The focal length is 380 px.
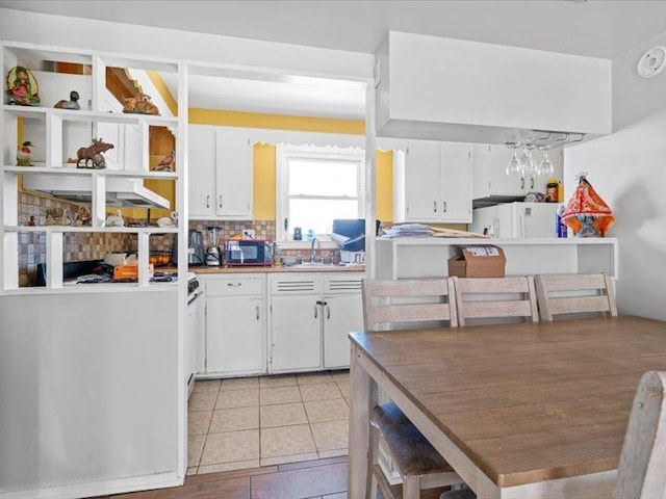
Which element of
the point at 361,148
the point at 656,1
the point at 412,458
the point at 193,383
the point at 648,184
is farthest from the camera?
the point at 361,148

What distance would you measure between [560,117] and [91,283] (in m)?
2.65

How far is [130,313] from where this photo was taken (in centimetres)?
182

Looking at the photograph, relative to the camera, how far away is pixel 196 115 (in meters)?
3.83

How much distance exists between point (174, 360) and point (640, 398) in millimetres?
1846

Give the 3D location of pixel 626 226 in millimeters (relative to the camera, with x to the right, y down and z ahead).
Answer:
(1665, -133, 2143)

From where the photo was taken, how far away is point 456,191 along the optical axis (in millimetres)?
3967

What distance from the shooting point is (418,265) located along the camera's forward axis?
203cm

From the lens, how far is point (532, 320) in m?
1.84

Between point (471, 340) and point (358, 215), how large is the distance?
2860mm

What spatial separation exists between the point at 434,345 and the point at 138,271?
1411 mm

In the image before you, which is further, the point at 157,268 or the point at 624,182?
the point at 157,268

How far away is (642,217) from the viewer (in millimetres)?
2057

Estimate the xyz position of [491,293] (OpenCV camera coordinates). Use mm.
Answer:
(791, 220, 1886)

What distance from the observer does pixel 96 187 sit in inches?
68.4

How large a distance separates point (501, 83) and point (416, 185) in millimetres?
1827

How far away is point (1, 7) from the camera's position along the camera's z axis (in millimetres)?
1724

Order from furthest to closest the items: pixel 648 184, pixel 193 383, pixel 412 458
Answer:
1. pixel 193 383
2. pixel 648 184
3. pixel 412 458

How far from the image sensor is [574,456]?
26.2 inches

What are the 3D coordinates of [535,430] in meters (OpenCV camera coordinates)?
(0.40, 0.36, 0.75)

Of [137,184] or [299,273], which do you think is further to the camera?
[299,273]

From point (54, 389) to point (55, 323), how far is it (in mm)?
302

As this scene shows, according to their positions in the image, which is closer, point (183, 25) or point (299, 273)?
point (183, 25)
